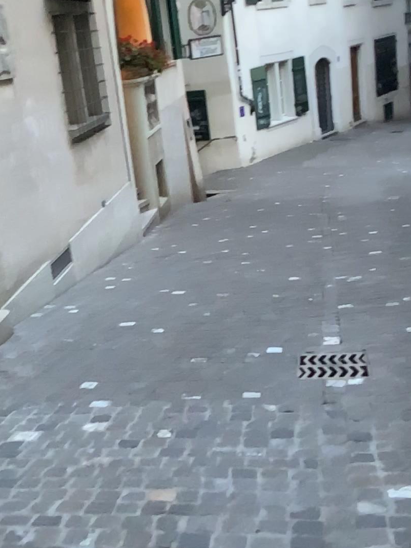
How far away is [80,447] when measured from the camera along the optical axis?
3.55 metres

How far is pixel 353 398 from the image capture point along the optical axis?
3.96 metres

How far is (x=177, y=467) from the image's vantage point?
3.29 m

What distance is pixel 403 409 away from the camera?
374cm

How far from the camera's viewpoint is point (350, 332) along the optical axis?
197 inches

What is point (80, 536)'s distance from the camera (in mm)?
2752
